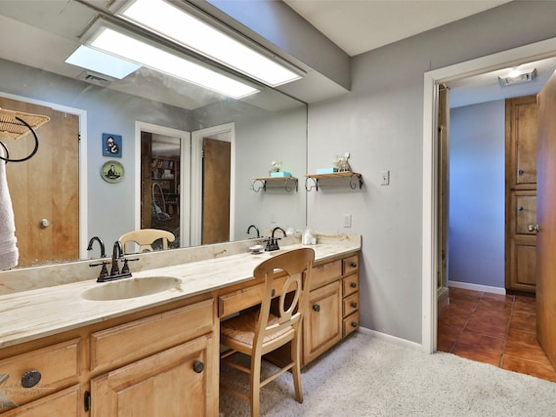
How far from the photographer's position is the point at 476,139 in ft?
12.7

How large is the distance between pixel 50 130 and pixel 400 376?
2.47 meters

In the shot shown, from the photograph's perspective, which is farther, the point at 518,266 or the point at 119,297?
the point at 518,266

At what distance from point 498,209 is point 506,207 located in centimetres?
9

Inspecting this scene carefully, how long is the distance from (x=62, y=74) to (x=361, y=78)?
2145 mm

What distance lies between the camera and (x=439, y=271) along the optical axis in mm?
3318

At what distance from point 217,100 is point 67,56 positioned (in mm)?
943

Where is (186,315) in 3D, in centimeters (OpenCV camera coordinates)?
(-39, 46, 126)

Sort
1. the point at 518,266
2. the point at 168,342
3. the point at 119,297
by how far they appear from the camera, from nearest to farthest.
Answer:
the point at 168,342 < the point at 119,297 < the point at 518,266

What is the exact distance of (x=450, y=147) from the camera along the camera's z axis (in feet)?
13.3

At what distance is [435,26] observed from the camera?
218 cm

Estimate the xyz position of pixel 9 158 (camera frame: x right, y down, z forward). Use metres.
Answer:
(-1.17, -0.22, 1.31)

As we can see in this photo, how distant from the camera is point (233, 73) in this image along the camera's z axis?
2171 millimetres

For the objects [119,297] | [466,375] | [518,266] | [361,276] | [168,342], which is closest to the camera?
[168,342]

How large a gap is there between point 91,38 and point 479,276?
4.69m

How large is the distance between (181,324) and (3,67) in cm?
137

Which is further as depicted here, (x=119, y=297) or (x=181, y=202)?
(x=181, y=202)

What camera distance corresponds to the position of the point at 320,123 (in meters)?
2.80

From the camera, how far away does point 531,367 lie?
2.04m

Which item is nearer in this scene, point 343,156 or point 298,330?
point 298,330

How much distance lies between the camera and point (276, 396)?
1.75m

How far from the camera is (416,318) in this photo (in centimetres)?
230

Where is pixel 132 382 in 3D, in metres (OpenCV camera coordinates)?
(-0.54, 0.65, 1.11)
